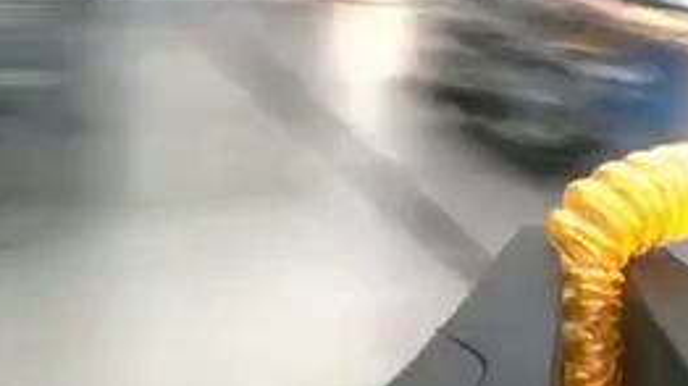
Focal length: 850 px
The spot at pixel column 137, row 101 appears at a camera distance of 141 inches.
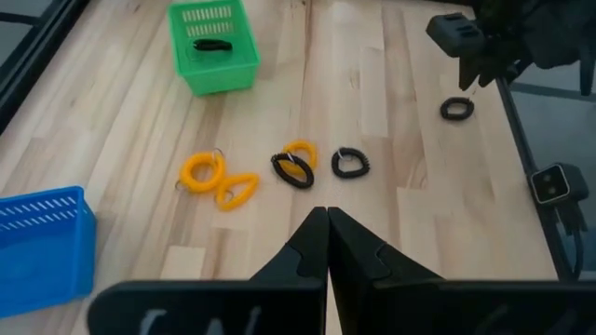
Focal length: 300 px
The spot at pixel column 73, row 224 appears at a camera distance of 14 inches.
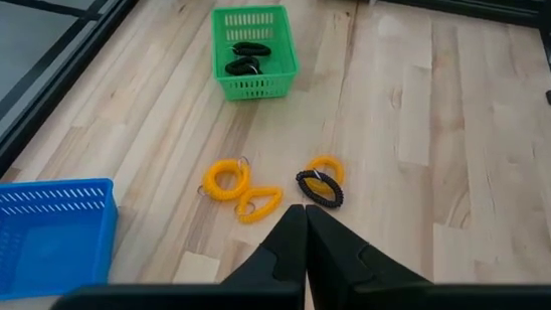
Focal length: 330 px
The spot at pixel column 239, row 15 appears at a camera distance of 20 inches.
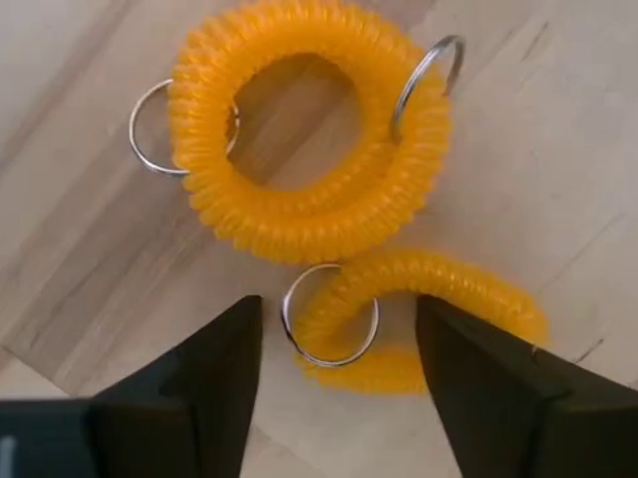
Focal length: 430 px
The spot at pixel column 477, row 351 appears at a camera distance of 3 inches.
